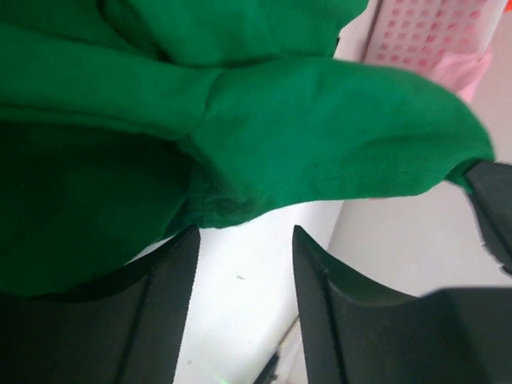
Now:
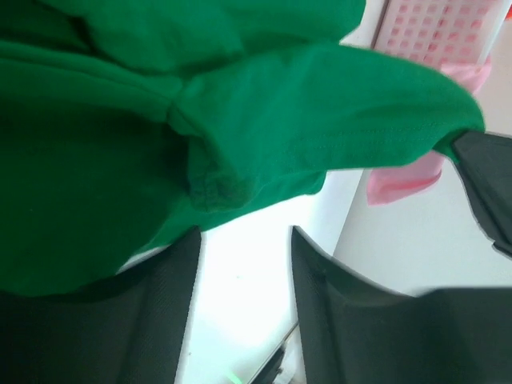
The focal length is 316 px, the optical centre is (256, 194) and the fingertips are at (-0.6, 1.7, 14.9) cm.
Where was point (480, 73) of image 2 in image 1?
[481, 62]
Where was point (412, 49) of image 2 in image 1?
[410, 41]
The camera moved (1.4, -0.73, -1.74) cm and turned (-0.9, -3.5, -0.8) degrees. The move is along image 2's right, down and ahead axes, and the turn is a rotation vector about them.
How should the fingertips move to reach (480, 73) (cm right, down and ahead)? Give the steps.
In image 1: (481, 62)
Lens distortion: small
Without the rotation = (481, 62) rotated by (0.9, 3.5, 0.8) degrees = (515, 53)
Disparity in x = 515 − 480 = 35 px
Pixels from centre = 515 − 256 = 259 px
Depth = (focal length × move right − pixels from centre × move ahead) ÷ disparity = (316 × 1.4 − 259 × (-1.74)) ÷ 35 = (442.4 − (-450.66)) ÷ 35 = 893.06 ÷ 35 = 25.5 cm
Right of the camera ≈ 18.4 cm
Down from the camera ≈ -10.0 cm
Offset = (right, down, depth) − fingertips = (18.4, -10.0, 25.5) − (-0.6, 1.7, 14.9) = (19.0, -11.7, 10.6) cm
Between the fingers? no
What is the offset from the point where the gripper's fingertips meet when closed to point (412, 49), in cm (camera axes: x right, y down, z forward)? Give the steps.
In image 1: (410, 41)
Lens distortion: small
Without the rotation = (410, 41) rotated by (0.9, 3.5, 0.8) degrees = (438, 32)
Disparity in x = 438 − 412 = 26 px
Pixels from centre = 438 − 256 = 182 px
Depth = (focal length × move right − pixels from centre × move ahead) ÷ disparity = (316 × 1.4 − 182 × (-1.74)) ÷ 26 = (442.4 − (-316.68)) ÷ 26 = 759.08 ÷ 26 = 29.2 cm
Right of the camera ≈ 14.7 cm
Down from the camera ≈ -13.7 cm
Offset = (right, down, depth) − fingertips = (14.7, -13.7, 29.2) − (-0.6, 1.7, 14.9) = (15.3, -15.4, 14.3) cm
Between the fingers? no
